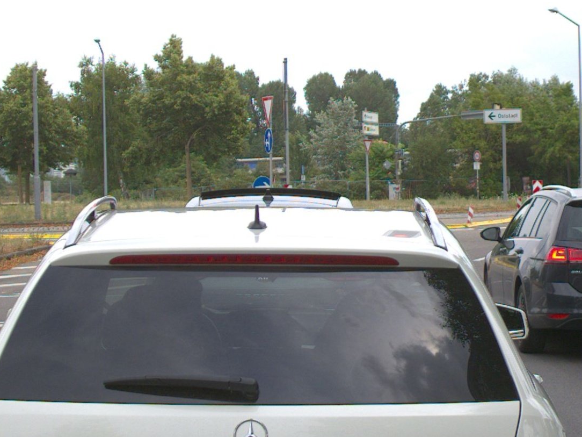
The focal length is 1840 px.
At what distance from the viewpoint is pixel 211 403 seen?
4.33 m

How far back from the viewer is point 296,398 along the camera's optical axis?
435 centimetres

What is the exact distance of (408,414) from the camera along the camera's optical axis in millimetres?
4366

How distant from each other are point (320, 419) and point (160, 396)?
42cm

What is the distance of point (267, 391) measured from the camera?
172 inches

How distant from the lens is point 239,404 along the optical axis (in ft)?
14.1

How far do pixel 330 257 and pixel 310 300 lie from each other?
0.36 meters

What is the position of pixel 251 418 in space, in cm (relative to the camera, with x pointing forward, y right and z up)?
(432, -9, -47)

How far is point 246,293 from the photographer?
14.6 feet

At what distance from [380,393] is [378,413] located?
0.06m

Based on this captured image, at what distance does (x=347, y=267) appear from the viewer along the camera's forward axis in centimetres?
454

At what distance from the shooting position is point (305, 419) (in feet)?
14.0

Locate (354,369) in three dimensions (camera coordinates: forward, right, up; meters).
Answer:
(5.00, 0.17, -0.41)

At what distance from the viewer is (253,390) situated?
14.4 feet

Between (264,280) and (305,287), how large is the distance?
11 centimetres

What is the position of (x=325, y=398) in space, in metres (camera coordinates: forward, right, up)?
(4.37, 0.08, -0.43)

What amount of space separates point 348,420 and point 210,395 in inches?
13.5
